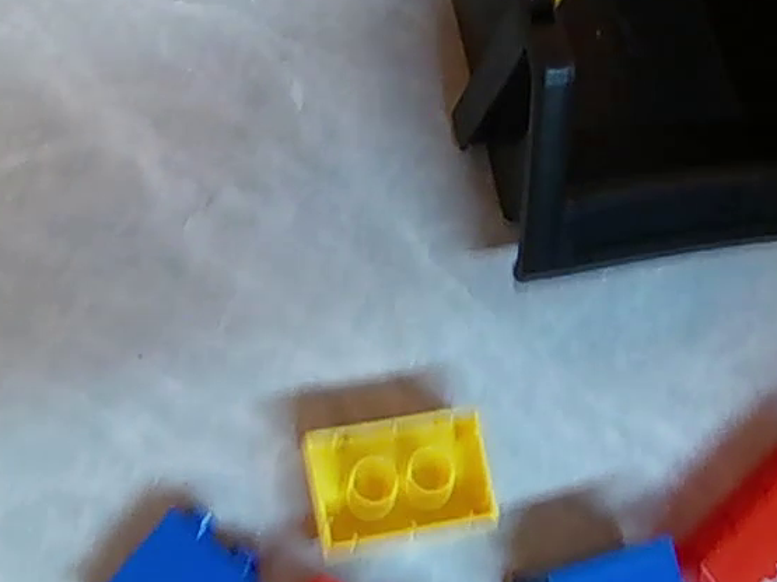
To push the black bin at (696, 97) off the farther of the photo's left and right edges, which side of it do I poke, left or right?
right

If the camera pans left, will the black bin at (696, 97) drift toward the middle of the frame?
no

